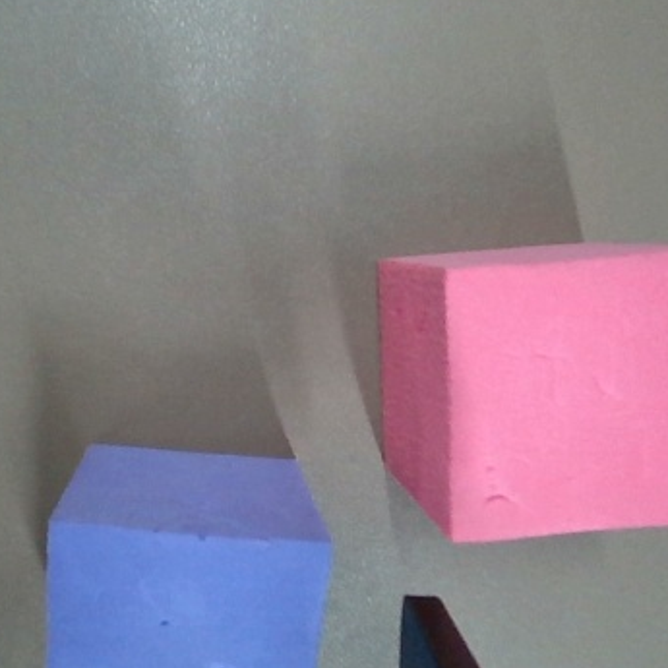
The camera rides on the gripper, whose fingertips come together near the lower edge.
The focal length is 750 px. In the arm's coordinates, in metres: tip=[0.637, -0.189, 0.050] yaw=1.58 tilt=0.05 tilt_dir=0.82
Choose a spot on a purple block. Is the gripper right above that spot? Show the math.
Purple block: pixel (188, 558)
Spot straight below the gripper: (179, 638)
Gap right in the picture ≈ 0.003 m
Gap up in the picture ≈ 0.020 m
Picture right, in the arm's axes = (cos(yaw), sin(yaw)) = (cos(1.58), sin(1.58)) = (-0.009, 1.000)
Picture up, in the arm's axes = (-sin(yaw), cos(yaw)) = (-1.000, -0.009)
Move = gap right * picture right + gap up * picture up = 0.003 * (-0.009, 1.000) + 0.020 * (-1.000, -0.009) = (-0.020, 0.003) m
New position = tip + move = (0.637, -0.189) + (-0.020, 0.003) = (0.617, -0.186) m
Length of the move = sqrt((-0.020)^2 + 0.003^2) = 0.02022 m
Lined up (within 0.02 m)? 0.02022 >= 0.02, so no
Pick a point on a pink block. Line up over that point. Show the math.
Pink block: pixel (554, 374)
Spot straight below the gripper: (179, 638)
Gap right in the picture ≈ 0.080 m
Gap up in the picture ≈ 0.057 m
Picture right, in the arm's axes = (cos(yaw), sin(yaw)) = (cos(1.58), sin(1.58)) = (-0.009, 1.000)
Picture up, in the arm's axes = (-sin(yaw), cos(yaw)) = (-1.000, -0.009)
Move = gap right * picture right + gap up * picture up = 0.080 * (-0.009, 1.000) + 0.057 * (-1.000, -0.009) = (-0.058, 0.079) m
New position = tip + move = (0.637, -0.189) + (-0.058, 0.079) = (0.579, -0.110) m
Length of the move = sqrt((-0.058)^2 + 0.079^2) = 0.098 m
Lined up already (within 0.02 m)? 0.098 >= 0.02, so no
